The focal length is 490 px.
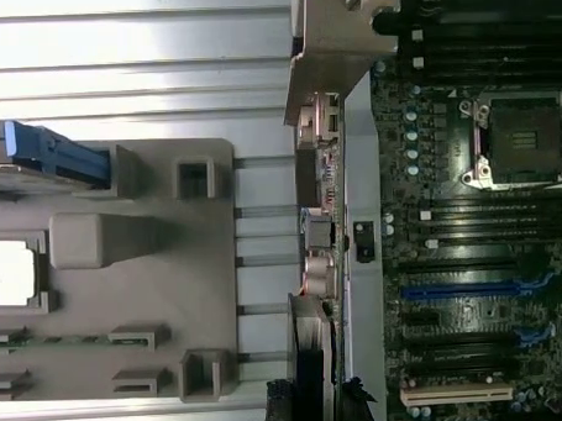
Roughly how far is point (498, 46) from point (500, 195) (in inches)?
4.55

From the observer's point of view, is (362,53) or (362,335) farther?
(362,335)

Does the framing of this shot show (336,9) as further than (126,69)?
No

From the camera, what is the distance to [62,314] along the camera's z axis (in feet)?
1.280

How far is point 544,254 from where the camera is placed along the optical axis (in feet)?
1.242

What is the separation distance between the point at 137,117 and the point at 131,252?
12.9 centimetres

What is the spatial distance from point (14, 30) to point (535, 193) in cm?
43.5

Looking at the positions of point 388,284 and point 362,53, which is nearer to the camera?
point 362,53

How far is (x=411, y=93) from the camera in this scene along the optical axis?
1.247 feet

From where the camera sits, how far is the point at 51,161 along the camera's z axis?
0.272 m

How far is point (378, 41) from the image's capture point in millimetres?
120

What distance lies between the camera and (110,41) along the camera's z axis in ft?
1.320

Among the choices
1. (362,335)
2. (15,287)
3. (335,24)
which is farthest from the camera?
(15,287)

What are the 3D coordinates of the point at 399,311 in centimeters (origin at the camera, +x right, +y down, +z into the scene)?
(9.4, 8.0, 37.8)

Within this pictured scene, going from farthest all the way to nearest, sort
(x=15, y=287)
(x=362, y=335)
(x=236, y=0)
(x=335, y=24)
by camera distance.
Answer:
(x=236, y=0) → (x=15, y=287) → (x=362, y=335) → (x=335, y=24)

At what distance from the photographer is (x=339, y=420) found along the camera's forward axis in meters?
0.132

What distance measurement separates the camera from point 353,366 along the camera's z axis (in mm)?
228

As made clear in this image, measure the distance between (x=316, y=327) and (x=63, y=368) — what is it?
325 mm

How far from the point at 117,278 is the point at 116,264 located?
11mm

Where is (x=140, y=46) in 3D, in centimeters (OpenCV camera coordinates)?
(-11.2, -13.1, 40.2)

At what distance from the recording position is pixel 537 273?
378 mm

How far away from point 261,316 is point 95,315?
0.134 m

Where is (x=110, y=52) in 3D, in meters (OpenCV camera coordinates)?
(-0.136, -0.126, 0.402)
